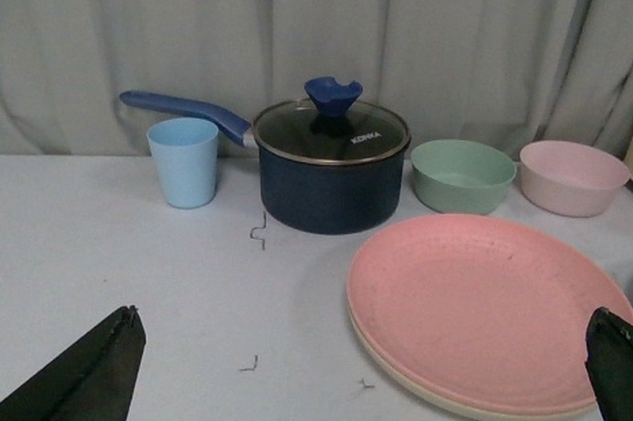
<question>Compute the distance between the fingertips and the pink plate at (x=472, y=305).</question>
<answer>Around 16 inches.</answer>
